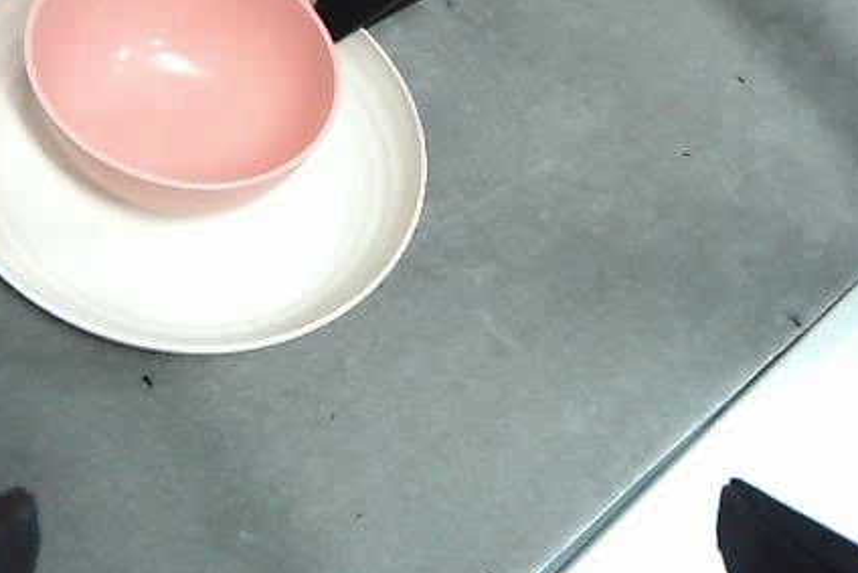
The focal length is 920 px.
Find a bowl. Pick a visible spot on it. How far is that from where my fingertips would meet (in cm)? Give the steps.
Where the fingertips would meet: at (388, 509), depth ≈ 12.3 cm
Bowl: at (179, 61), depth ≈ 42.7 cm
Forward = object depth - fingertip depth = 42.7 - 12.3 = 30.4 cm
Right of the fingertips ≈ -9.5 cm
Down from the fingertips ≈ -13.5 cm
Total distance = √(forward² + right² + down²) = √(30.4² + (-9.5)² + (-13.5)²) = 34.6 cm
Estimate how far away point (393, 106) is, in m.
0.453
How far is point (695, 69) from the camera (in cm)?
54.2
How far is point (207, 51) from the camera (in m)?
0.430
